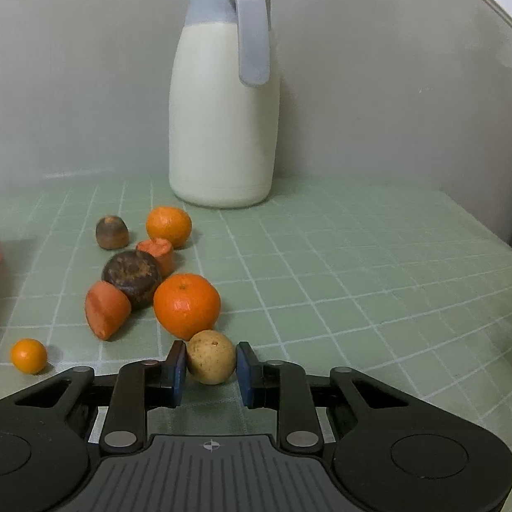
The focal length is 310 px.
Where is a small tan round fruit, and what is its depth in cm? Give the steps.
Pixel: (211, 356)
Opposite edges: (210, 329), (212, 385)
Apparent span = √((212 − 210)² + (385 − 329)²) = 56 px
True span ≈ 2.7 cm
Depth = focal length × true span / apparent span = 310 × 2.7 / 56 = 14.9 cm
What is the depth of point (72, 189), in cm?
40.4
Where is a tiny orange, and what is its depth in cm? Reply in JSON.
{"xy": [28, 355], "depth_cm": 15.1}
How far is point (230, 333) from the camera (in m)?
0.197
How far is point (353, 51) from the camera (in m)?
0.364
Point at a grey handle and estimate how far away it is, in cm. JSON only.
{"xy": [254, 46], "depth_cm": 21.5}
